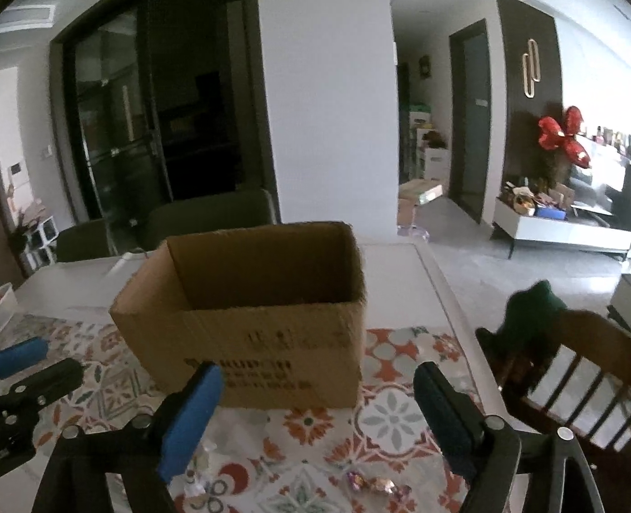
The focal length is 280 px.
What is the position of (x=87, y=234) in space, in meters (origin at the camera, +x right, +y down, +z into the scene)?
(-0.776, -0.100, 0.719)

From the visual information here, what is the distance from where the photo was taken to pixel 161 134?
135.3 cm

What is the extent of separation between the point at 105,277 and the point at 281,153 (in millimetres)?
957

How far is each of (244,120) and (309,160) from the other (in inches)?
17.45

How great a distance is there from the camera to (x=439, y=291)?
0.434 m

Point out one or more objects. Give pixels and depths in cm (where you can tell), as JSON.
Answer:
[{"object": "wooden chair", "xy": [587, 335]}, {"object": "clear-wrapped sweets", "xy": [199, 476]}, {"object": "box", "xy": [259, 309], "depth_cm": 19.2}]

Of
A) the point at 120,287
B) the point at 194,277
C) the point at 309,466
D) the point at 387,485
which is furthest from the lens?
the point at 120,287

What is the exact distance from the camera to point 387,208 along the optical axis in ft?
4.580

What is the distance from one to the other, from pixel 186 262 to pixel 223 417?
0.199 meters

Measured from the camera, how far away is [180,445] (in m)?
0.064

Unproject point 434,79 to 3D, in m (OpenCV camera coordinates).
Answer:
(1.557, -2.421, 2.940)

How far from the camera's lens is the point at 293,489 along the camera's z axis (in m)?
0.190

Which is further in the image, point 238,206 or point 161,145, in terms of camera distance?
point 161,145

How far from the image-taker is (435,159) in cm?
308.0

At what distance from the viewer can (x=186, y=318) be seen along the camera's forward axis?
19.7cm

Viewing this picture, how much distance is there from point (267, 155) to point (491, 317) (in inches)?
58.69

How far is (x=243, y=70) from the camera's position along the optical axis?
1.181 meters

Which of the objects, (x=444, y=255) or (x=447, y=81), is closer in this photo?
(x=444, y=255)
